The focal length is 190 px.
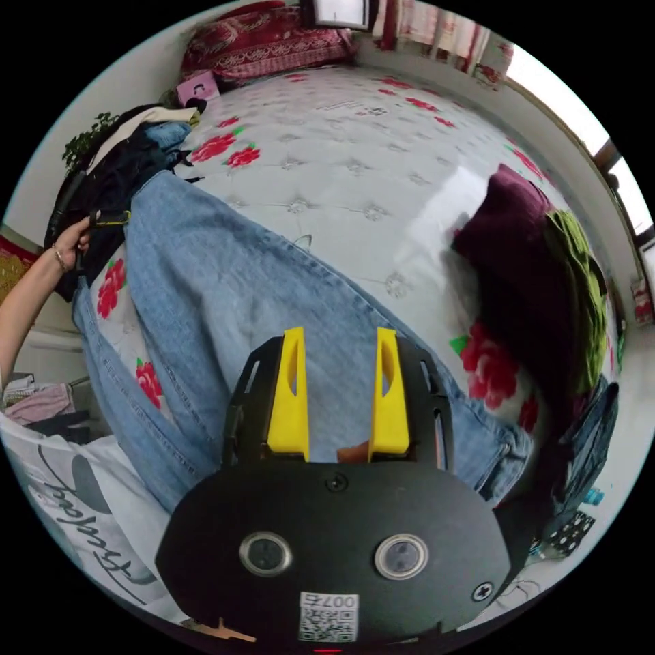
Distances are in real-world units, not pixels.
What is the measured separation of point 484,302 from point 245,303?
1.014 ft

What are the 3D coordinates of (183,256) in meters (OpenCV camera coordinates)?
(-0.208, -0.111, 0.214)

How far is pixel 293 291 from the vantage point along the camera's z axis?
0.708ft

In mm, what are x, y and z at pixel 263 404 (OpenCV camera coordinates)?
(-27, 28, 73)

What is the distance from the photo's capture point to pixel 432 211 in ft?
0.777

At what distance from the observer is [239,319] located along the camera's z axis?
211 mm

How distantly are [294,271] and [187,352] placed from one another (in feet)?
0.547

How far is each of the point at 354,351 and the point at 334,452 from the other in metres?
0.117

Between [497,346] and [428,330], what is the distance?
123 mm

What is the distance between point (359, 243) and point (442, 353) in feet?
0.557

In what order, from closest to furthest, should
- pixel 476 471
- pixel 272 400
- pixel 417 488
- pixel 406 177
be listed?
pixel 417 488 → pixel 272 400 → pixel 476 471 → pixel 406 177

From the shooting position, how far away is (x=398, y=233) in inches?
9.03

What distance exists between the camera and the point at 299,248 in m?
0.224

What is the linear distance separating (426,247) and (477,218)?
0.086 m

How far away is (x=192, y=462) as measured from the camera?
7.06 inches

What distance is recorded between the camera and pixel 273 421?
6.7 cm

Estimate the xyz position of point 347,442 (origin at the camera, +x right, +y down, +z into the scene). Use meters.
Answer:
(0.021, 0.120, 0.194)

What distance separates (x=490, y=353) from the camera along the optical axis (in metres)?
0.209

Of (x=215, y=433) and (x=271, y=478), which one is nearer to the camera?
(x=271, y=478)

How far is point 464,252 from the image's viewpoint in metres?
0.213

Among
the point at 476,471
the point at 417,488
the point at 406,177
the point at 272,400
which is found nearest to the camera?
the point at 417,488

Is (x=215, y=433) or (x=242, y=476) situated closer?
(x=242, y=476)

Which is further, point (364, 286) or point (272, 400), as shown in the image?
point (364, 286)
